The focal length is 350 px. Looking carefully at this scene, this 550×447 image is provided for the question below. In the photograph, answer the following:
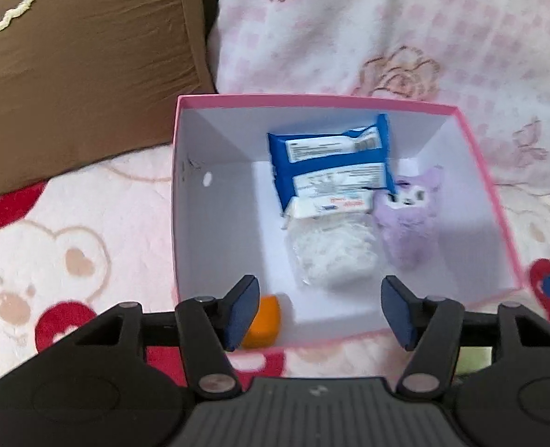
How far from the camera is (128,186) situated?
32.2 cm

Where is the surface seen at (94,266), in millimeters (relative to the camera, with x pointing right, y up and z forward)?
(-167, -40, 290)

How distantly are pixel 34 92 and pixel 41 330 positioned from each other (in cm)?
21.5

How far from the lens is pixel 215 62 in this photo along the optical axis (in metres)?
0.31

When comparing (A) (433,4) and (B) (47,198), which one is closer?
(A) (433,4)

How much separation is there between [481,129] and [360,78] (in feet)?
0.52

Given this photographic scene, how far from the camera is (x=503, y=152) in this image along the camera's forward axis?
0.34 meters

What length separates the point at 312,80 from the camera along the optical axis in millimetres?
304

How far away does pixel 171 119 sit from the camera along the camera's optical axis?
30.8 cm

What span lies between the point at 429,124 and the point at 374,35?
0.356ft

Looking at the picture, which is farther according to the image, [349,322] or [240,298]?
[349,322]

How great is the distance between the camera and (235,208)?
0.33 meters

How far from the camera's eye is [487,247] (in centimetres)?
27.2

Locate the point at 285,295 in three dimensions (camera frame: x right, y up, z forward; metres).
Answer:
(0.009, -0.064, 0.306)

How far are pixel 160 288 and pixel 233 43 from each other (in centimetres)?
23.1

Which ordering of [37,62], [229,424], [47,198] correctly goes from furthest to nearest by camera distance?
[47,198]
[37,62]
[229,424]

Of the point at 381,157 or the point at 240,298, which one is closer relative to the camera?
the point at 240,298

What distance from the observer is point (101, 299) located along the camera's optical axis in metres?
0.28

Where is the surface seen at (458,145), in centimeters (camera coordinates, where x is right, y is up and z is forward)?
(17.9, 7.7, 30.2)

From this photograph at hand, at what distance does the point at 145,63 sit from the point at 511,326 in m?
0.30

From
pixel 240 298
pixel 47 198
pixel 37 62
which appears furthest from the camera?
pixel 47 198

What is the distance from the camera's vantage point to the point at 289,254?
32.1 centimetres

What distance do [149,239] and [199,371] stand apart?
26.0 cm
